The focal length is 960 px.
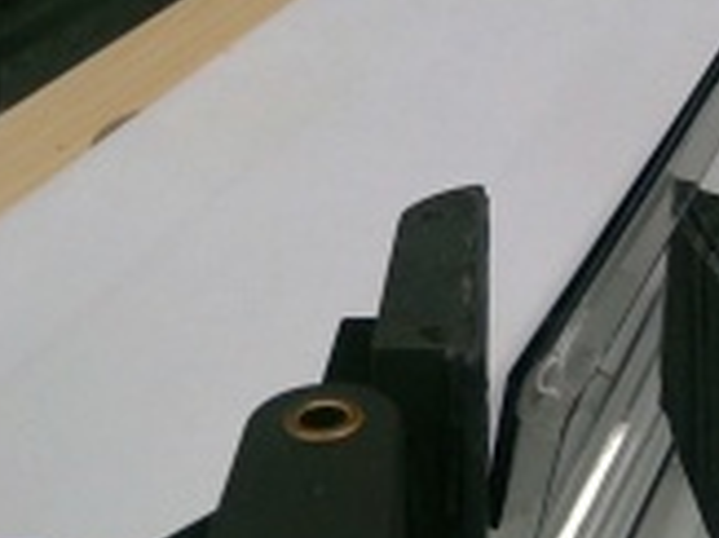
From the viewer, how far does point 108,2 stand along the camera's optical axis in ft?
7.12

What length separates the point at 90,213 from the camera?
1.294 feet

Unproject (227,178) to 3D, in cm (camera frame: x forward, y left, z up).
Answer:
(39.8, 5.2, 3.7)

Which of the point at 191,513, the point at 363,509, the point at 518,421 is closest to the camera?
the point at 363,509

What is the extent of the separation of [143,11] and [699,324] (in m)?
2.15

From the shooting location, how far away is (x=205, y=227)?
37.7 cm

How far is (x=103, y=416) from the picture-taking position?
312 millimetres

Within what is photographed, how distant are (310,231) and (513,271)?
0.262 ft

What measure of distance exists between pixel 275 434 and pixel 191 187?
1.099 ft

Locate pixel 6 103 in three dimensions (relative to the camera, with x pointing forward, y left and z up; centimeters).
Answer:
(188.3, 65.1, 31.3)

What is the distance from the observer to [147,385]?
318 mm

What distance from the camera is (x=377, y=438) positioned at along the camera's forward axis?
70mm

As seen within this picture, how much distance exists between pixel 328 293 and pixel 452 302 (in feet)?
0.83

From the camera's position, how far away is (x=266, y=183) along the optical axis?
392 millimetres

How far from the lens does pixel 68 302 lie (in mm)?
355

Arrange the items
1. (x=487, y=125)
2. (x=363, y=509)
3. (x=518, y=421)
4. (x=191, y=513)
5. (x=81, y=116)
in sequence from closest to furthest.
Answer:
(x=363, y=509)
(x=518, y=421)
(x=191, y=513)
(x=487, y=125)
(x=81, y=116)

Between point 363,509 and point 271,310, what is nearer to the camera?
point 363,509

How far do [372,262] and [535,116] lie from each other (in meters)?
0.11

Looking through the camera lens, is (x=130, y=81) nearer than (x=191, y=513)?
No

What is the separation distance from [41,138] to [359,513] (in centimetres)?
45.3

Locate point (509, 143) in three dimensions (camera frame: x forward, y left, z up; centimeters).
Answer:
(38.8, -6.2, 5.2)

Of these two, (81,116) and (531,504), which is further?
(81,116)

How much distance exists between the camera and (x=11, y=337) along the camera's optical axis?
347 mm
